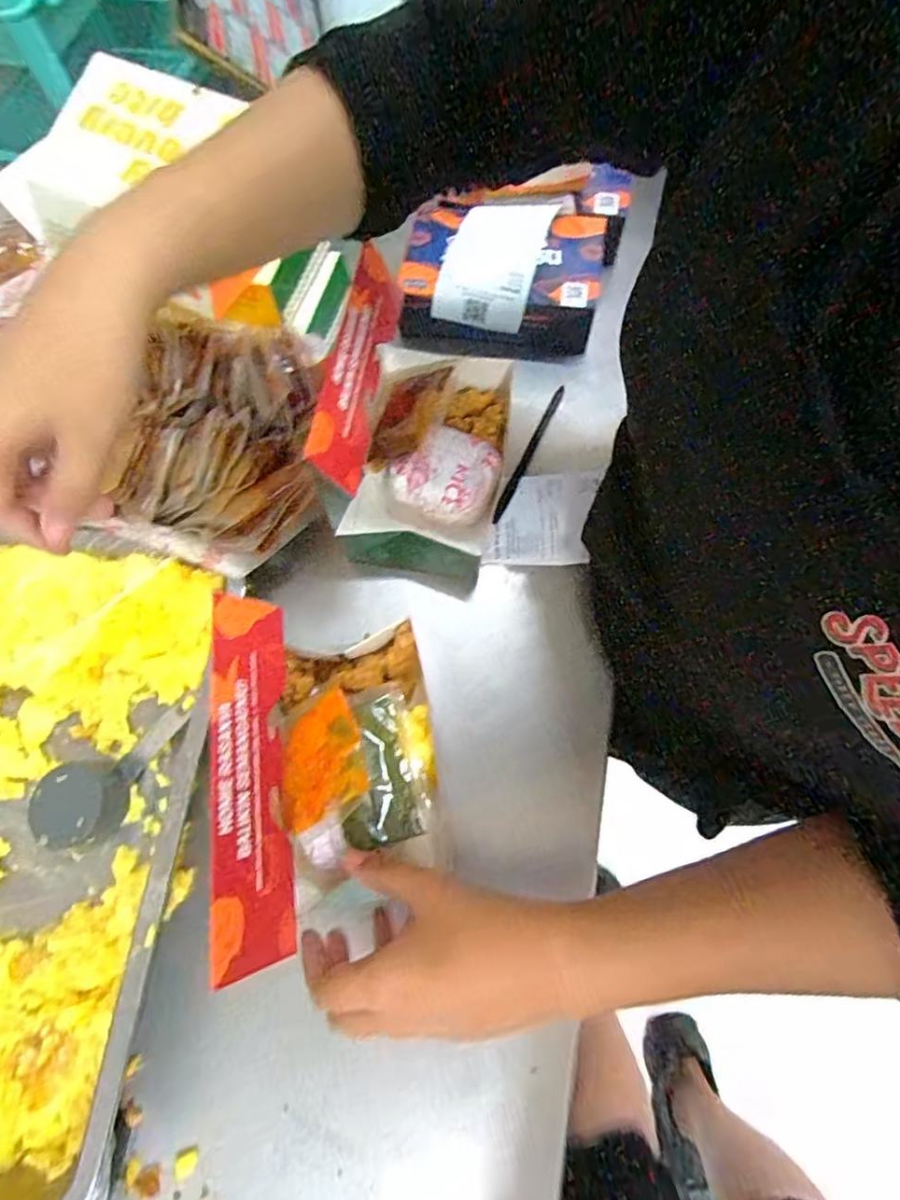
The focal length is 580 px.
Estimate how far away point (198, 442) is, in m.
0.44
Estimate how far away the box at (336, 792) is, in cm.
34.4
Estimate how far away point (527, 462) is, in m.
0.50
